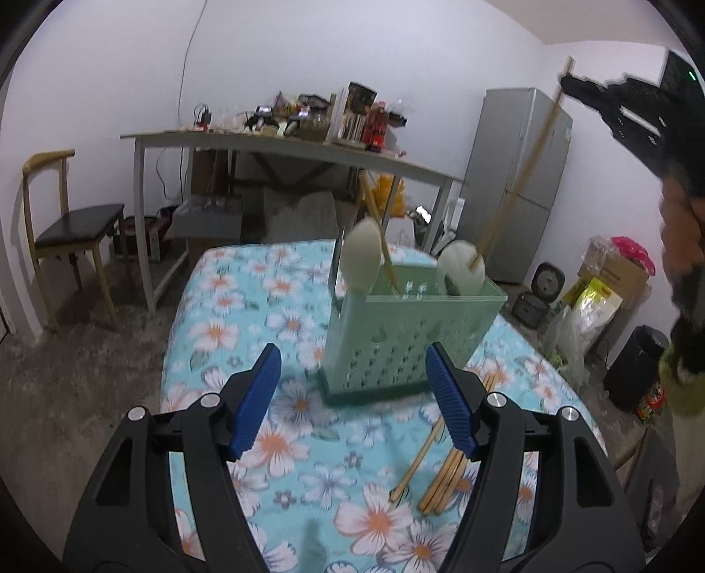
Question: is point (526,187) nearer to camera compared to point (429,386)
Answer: Nope.

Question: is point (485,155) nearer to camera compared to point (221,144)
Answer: Nope.

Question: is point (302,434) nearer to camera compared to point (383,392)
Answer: Yep.

